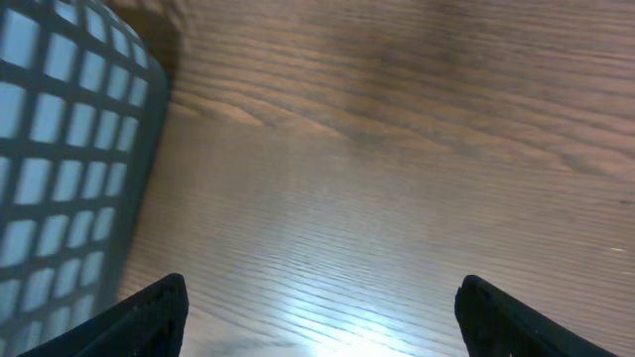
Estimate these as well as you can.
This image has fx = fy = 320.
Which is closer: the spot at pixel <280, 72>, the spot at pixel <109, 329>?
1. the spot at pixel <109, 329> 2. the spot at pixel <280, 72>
1.
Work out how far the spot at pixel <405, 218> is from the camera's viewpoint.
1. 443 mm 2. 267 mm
2.
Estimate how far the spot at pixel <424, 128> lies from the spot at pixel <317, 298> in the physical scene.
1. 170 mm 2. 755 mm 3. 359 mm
1.
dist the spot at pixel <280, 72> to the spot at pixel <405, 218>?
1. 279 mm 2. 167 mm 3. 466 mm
2.
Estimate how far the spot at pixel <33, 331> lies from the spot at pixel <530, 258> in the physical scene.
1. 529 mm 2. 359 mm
2.
